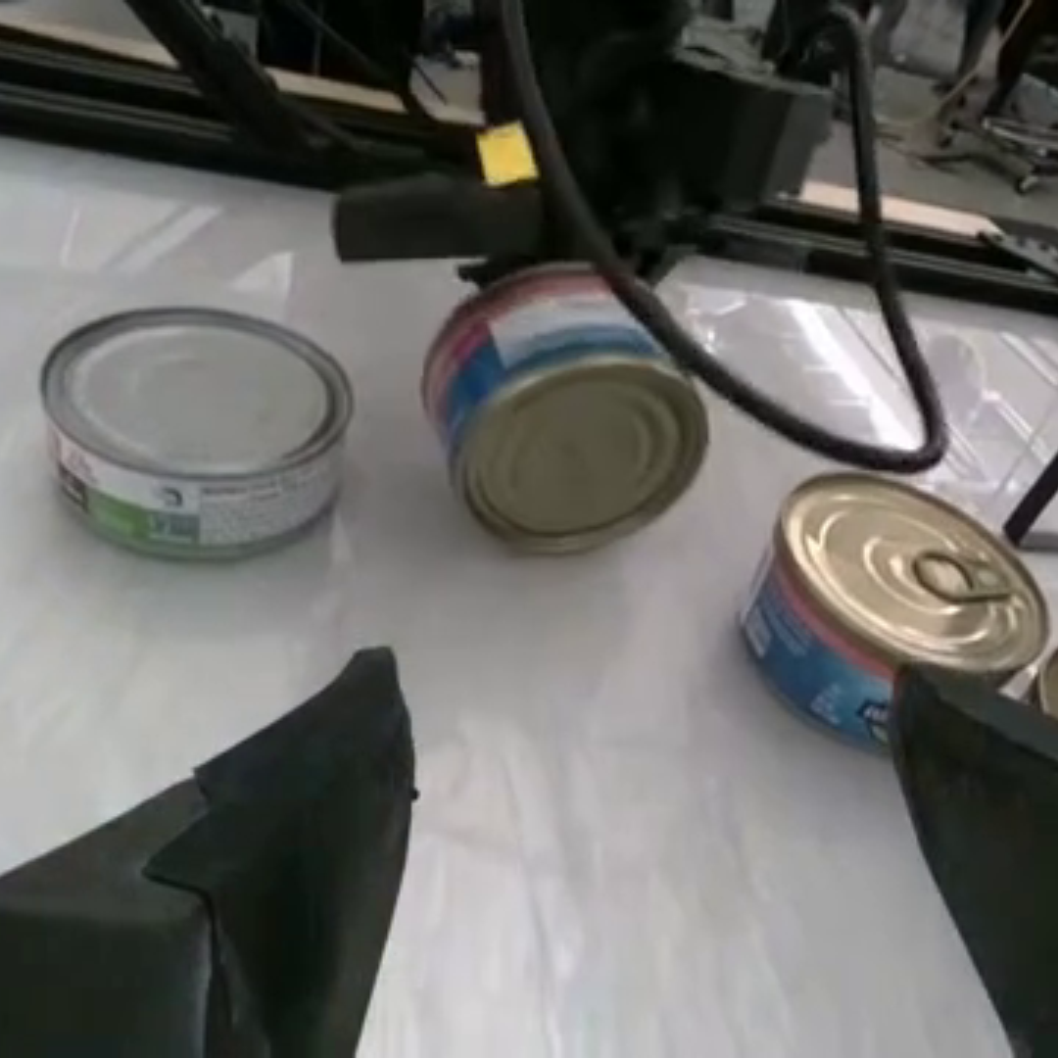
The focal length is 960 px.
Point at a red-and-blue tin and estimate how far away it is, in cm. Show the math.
Location: (565, 412)
Endpoints: (458, 304), (645, 523)
Size in pixels = sqrt((645 - 458)^2 + (523 - 304)^2) = 288 px
Real size: about 8.9 cm
Depth = focal length * real size / size in pixels = 960 * 8.9 / 288 = 29.7 cm
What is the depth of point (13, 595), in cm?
24.9
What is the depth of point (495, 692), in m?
0.267
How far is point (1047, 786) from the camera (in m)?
0.077
